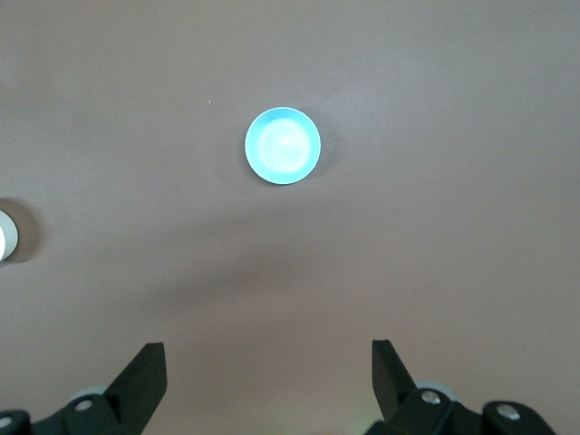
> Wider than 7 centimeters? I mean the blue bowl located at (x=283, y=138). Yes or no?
Yes
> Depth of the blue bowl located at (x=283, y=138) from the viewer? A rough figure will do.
That's 59 centimeters.
